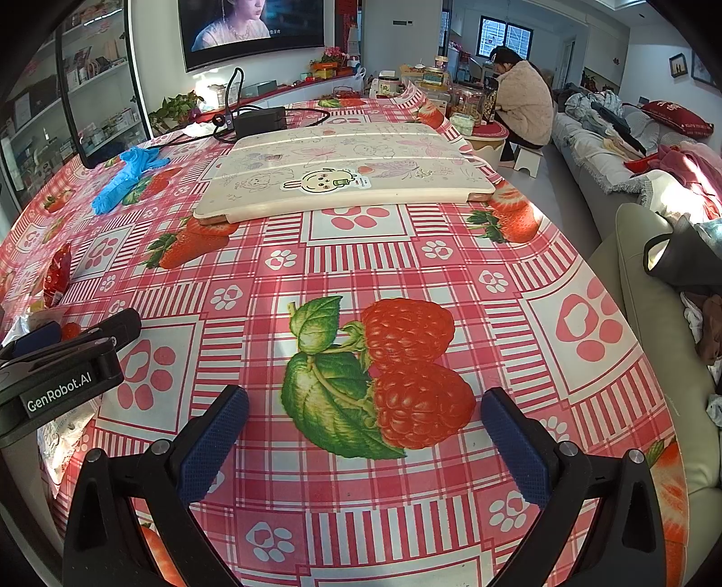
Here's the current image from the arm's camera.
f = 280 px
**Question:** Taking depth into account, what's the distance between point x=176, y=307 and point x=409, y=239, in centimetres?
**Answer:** 15.0 cm.

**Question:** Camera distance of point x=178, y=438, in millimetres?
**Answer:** 65 mm.

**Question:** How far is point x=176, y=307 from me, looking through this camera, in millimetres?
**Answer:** 137 mm.

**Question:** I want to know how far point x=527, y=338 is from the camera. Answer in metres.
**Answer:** 0.127 m.

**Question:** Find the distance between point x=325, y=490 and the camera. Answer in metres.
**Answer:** 0.089 m.

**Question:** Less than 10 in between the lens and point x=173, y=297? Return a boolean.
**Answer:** True

